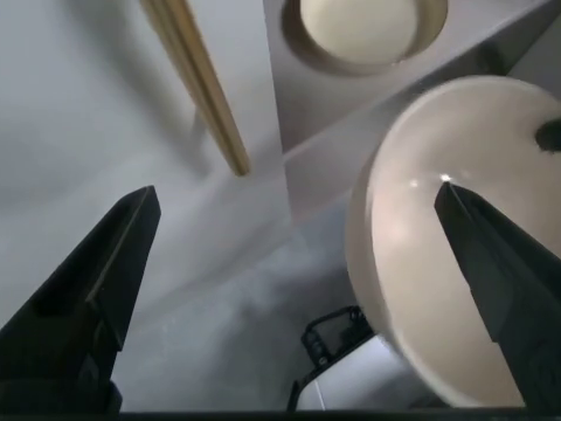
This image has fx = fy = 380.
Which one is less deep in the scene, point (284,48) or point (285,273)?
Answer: point (284,48)
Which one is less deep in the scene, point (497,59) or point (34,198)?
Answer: point (34,198)
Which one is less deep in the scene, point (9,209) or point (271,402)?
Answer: point (9,209)
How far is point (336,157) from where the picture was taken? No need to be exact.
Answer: about 68 centimeters
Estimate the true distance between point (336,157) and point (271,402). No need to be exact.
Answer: about 46 centimeters
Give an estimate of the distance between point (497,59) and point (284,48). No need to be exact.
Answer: about 35 centimeters
